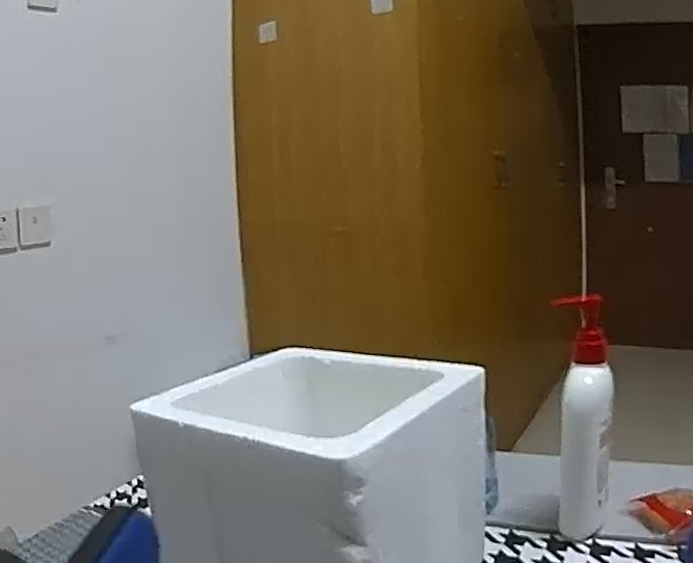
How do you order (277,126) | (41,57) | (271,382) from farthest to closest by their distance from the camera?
(277,126) > (41,57) > (271,382)

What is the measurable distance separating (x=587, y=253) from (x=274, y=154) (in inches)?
104.05

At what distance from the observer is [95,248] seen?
1400mm

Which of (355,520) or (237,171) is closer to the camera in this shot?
(355,520)

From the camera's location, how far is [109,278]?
56.84 inches

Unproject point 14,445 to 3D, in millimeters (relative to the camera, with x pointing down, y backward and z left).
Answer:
(329, -1191, 716)

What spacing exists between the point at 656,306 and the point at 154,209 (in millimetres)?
3158

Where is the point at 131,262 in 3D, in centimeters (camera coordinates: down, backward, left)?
(-5.2, -150.4, 52.9)

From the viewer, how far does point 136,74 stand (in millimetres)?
1478

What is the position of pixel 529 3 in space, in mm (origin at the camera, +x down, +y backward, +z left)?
(-1256, -2570, -780)

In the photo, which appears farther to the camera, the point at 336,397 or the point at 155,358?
the point at 155,358

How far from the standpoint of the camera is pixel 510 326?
230.9 cm

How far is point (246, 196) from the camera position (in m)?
1.84

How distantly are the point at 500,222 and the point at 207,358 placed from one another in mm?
1105

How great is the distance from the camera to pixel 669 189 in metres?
3.47

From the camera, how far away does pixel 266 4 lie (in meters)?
1.72

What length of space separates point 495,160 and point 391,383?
1.77 m

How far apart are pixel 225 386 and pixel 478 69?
1750 millimetres

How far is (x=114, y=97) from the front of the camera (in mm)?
1427

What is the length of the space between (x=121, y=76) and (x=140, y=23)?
0.16m

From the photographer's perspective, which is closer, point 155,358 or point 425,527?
point 425,527

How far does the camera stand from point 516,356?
242.2 cm

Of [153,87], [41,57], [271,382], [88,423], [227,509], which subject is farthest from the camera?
[153,87]
